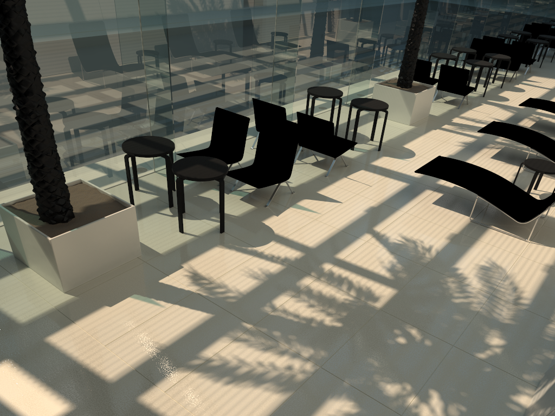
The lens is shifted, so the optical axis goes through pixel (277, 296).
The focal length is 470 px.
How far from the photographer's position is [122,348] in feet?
14.2

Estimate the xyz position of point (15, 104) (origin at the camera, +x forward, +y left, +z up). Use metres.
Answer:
(4.15, 2.30, 1.68)

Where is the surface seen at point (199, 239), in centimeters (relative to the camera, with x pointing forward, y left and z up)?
(592, 97, 70)

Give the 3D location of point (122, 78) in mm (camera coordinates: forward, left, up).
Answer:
(6275, 2062, 2884)

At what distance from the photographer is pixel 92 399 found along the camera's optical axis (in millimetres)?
3860

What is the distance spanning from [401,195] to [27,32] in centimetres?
531

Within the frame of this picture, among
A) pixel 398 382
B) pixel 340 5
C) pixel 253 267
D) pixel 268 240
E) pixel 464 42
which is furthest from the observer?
pixel 464 42

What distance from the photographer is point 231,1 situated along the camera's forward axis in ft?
23.4

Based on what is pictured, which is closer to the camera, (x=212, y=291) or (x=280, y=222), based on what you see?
(x=212, y=291)

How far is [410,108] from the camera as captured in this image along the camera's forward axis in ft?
32.6

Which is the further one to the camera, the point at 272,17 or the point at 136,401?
the point at 272,17

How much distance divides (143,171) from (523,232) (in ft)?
18.5

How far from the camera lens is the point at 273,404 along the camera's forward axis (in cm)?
394

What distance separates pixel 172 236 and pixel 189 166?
88 centimetres

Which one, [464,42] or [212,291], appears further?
[464,42]

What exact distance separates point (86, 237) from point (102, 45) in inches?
108

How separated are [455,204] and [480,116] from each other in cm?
513

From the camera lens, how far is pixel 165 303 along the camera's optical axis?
4895mm

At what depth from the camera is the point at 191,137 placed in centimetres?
768

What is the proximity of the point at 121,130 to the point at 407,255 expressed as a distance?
14.0 ft

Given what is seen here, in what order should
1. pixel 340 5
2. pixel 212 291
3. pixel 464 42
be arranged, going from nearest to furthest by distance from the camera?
pixel 212 291, pixel 340 5, pixel 464 42

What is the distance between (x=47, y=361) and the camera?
4156 millimetres

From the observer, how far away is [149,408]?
383cm
